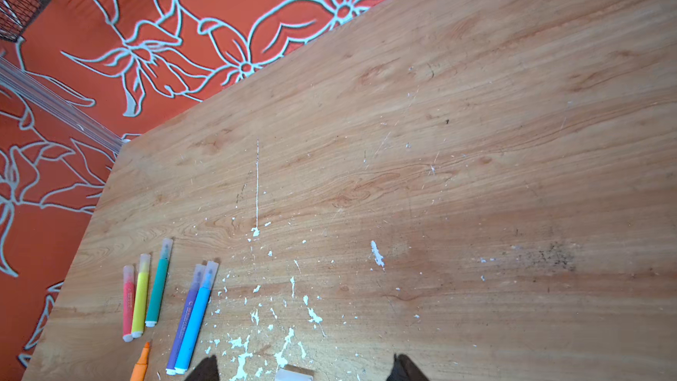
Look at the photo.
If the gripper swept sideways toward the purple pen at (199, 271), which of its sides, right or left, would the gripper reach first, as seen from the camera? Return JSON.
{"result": "right"}
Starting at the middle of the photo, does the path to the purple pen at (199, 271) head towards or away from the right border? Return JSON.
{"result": "away from"}
